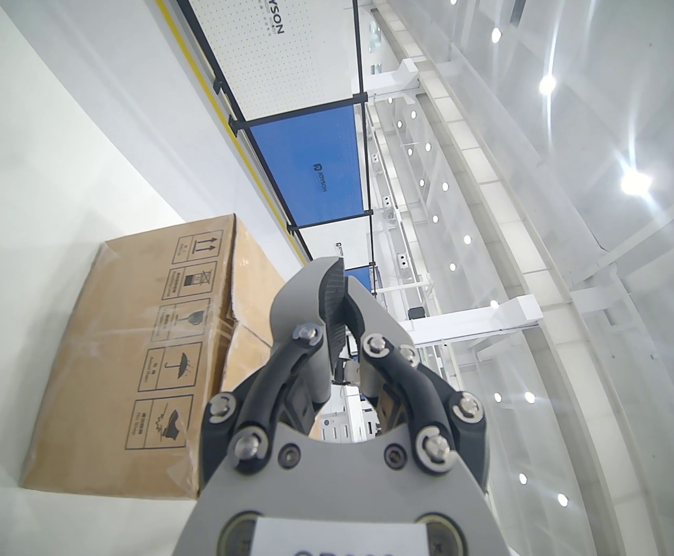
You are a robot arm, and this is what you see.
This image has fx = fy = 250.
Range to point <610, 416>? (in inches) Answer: About 159.6 in
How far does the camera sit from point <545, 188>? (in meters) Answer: About 4.704 m
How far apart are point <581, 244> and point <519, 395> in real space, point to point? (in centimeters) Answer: About 340.5 cm
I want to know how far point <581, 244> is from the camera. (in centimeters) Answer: About 432.8 cm
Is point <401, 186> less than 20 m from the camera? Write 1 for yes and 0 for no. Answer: 1
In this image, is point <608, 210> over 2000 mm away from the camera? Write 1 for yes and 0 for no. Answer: 1
